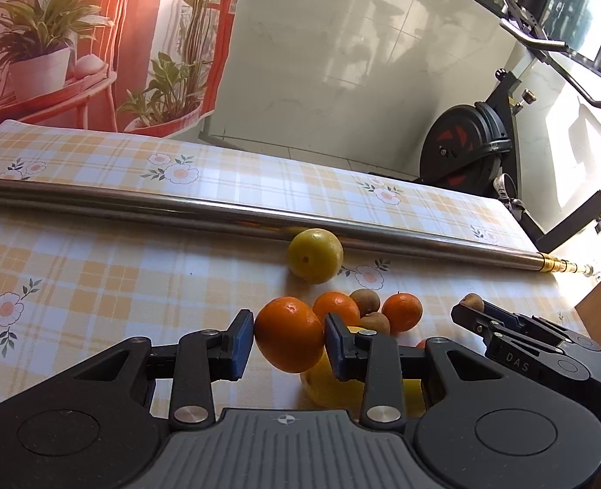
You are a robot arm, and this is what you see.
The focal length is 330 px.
The point at <113, 281> or the point at <47, 375>, which one's closer? Tell me briefly.
That would be the point at <47, 375>.

How far off is the point at <467, 249> from the point at <77, 230>? Tell me briefly.
Roughly 41.4 centimeters in a straight line.

Need to know if the point at <467, 249> is further from the camera than the point at <473, 390>.
yes

Is the point at <397, 42> in front of the point at <103, 207>, as seen from the camera?
no

Estimate depth: the point at <77, 230>. Tell me briefly.
It's about 24.2 centimeters away.

Could you work out the distance between the point at <397, 42> and the point at <47, 375>? Tell me briefly.
149.1 centimeters or so.

How far are the point at <103, 207> and the point at <473, 390> from each other? Tell me briefly.
Looks like 29.1 centimeters.

